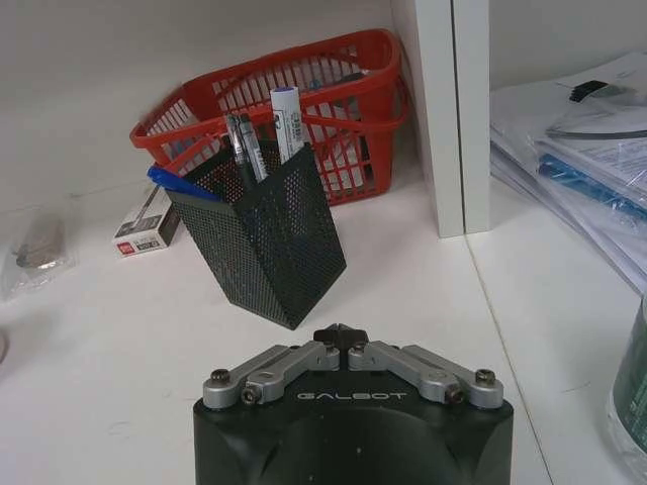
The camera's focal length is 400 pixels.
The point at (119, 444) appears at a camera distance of 24.7 cm.
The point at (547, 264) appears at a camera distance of 26.6 cm.
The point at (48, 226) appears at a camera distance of 50.5 cm.
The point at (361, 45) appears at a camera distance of 42.6 cm.
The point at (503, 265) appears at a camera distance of 27.5 cm.
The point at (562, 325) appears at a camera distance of 22.9 cm.
